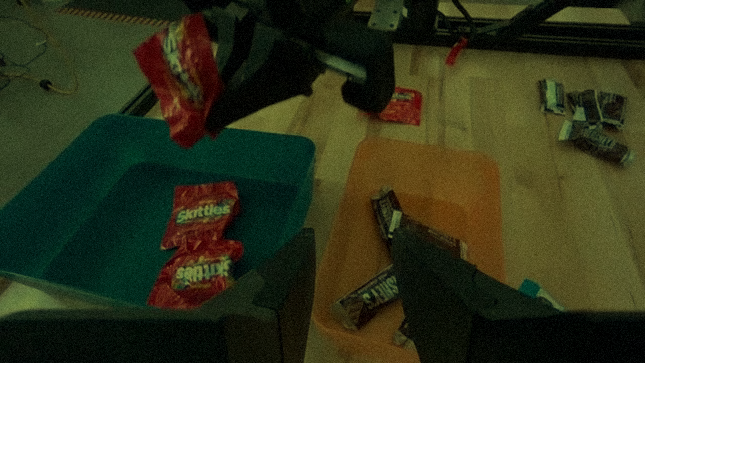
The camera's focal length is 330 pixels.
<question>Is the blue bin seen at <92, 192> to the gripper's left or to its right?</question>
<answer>left</answer>
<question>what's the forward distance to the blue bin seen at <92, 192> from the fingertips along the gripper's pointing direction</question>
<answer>237 millimetres</answer>
